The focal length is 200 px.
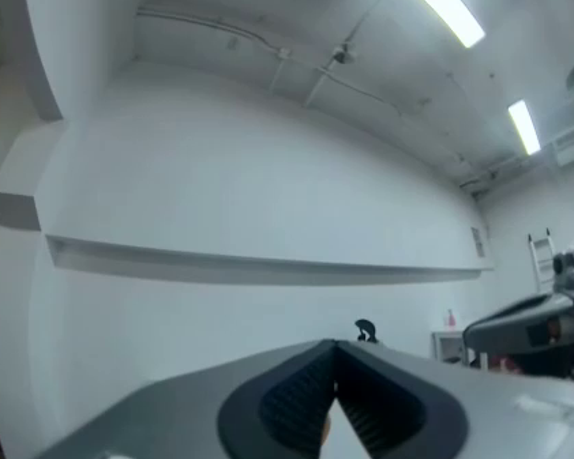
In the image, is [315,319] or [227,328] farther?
[315,319]

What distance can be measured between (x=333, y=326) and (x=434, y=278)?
1.50m

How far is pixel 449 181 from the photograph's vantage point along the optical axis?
2769 mm

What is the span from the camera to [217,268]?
125.8 centimetres

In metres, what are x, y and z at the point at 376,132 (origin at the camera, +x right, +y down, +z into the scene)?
(1.025, -1.181, 2.194)

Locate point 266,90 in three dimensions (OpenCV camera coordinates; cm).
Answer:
(-23.4, -131.0, 180.2)

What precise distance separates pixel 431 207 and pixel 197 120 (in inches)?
103.45

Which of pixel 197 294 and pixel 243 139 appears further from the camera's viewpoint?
pixel 243 139

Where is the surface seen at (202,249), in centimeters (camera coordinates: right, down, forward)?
(-46.4, 10.7, 112.3)

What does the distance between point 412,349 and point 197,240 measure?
2023 mm

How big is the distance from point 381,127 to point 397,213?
1073 millimetres

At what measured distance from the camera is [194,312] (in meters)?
1.13

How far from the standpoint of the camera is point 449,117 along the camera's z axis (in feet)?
6.48

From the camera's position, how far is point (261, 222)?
1308 millimetres

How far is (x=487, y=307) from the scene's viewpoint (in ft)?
7.48

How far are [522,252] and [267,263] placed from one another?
166.50 inches

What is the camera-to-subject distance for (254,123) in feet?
5.22

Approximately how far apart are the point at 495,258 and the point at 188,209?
4.67m

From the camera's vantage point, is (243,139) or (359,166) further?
(359,166)

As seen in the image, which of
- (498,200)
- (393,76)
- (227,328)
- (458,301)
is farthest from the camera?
(498,200)

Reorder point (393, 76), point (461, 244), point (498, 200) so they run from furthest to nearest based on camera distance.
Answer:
1. point (498, 200)
2. point (461, 244)
3. point (393, 76)

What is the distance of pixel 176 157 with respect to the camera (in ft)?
4.13

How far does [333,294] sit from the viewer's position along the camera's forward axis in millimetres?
1463
